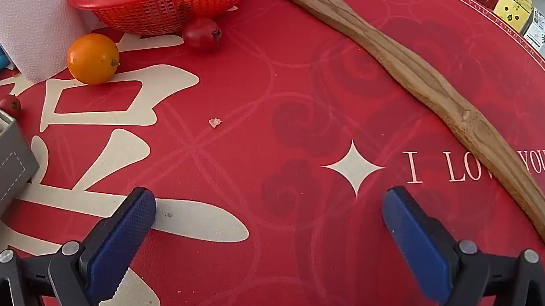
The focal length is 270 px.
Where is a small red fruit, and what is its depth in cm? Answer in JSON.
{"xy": [201, 34], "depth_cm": 15.7}
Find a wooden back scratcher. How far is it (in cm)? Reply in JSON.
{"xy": [428, 95], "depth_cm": 14.0}
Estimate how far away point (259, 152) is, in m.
0.129
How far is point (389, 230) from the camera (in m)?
0.104
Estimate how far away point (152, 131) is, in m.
0.135
